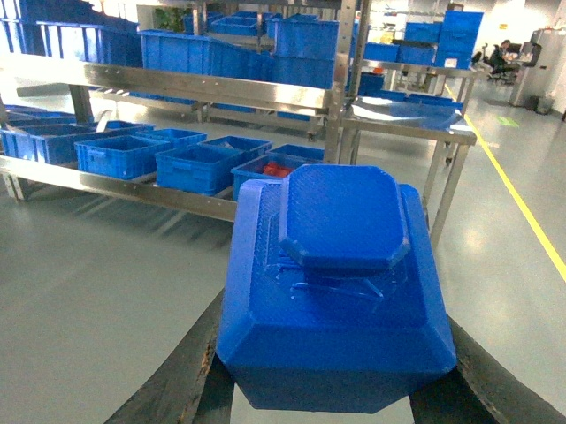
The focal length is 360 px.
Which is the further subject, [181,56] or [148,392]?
[181,56]

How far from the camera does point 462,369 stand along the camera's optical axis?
0.220 ft

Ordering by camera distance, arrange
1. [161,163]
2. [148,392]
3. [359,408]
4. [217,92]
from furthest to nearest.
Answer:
1. [161,163]
2. [217,92]
3. [359,408]
4. [148,392]

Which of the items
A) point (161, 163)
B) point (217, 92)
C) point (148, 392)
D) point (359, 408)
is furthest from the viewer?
point (161, 163)

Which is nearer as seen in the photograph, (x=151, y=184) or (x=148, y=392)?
(x=148, y=392)

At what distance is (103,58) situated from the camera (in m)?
1.54

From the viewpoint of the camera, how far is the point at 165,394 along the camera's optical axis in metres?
0.06

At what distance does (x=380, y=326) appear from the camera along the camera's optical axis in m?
0.07

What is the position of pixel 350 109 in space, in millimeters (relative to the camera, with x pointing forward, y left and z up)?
(1715, -286, 534)

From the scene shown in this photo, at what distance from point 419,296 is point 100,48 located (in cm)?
183.9

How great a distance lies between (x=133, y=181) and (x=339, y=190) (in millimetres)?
1930

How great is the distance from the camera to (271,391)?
0.08 m

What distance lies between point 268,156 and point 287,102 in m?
0.67

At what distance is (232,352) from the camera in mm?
67

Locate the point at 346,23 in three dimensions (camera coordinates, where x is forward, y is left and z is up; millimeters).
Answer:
(1300, -201, 721)

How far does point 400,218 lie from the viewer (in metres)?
0.07

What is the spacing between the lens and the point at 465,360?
0.07 meters

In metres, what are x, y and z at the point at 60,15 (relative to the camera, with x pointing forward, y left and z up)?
(1.769, 1.144, 1.019)

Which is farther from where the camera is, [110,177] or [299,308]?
[110,177]

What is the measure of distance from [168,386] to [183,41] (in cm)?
165.5

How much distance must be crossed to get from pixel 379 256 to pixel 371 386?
0.03m

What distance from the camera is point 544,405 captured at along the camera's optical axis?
64 mm
